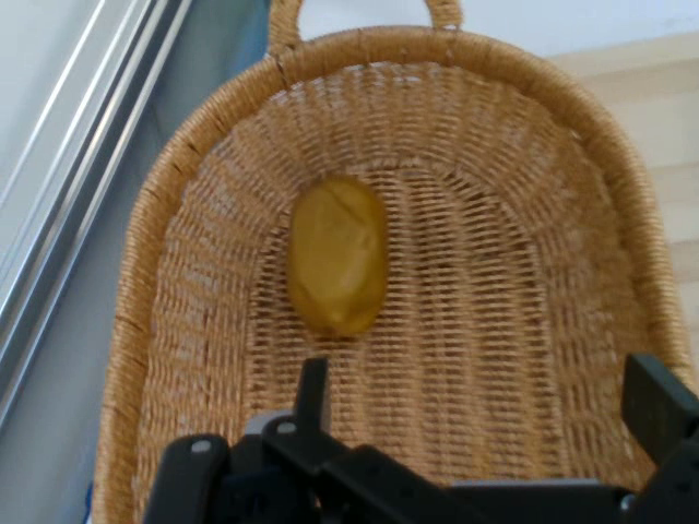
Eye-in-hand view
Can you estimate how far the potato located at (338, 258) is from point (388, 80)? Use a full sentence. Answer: The vector from point (388, 80) to the potato located at (338, 258) has a length of 0.124 meters.
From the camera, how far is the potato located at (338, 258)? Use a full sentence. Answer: Relative to the camera, the potato located at (338, 258) sits at a depth of 0.330 meters.
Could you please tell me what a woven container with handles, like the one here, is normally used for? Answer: Storing or carrying things
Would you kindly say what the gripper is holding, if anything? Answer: Nothing
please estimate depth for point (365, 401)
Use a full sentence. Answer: Point (365, 401) appears at a camera distance of 0.358 meters.
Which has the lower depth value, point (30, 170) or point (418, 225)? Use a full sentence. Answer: Looking at point (30, 170) and point (418, 225), the camera sits closer to point (418, 225).
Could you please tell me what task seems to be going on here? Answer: Picking up or placing an item
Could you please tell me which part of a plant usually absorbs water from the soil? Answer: The roots
